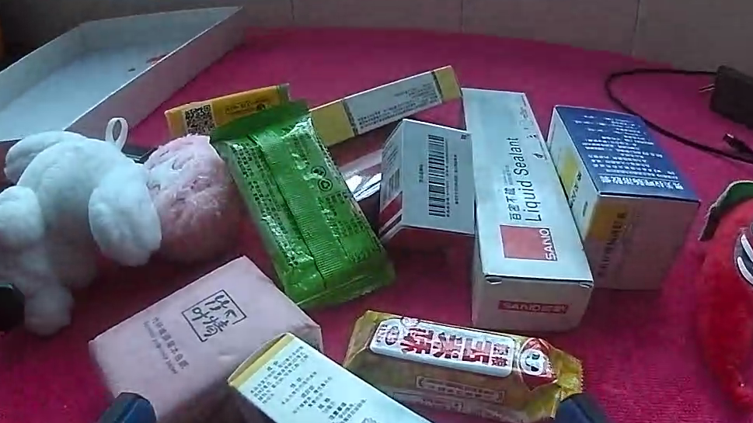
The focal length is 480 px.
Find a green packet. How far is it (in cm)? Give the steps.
Location: (319, 240)
Edges: (257, 227), (346, 184)
Size in the image = √((346 - 257)² + (227 - 184)²) = 99 px
Real size ≈ 4.2 cm
Depth = focal length × real size / size in the image = 480 × 4.2 / 99 = 20.4 cm
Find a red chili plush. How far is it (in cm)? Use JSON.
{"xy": [751, 233], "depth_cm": 15.8}
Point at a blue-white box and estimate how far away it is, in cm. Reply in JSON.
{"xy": [634, 205], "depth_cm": 16.5}
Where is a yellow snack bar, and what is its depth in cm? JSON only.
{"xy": [505, 376], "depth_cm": 14.3}
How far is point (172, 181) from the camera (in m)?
0.20
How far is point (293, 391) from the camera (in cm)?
12.6
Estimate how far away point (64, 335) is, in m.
0.19
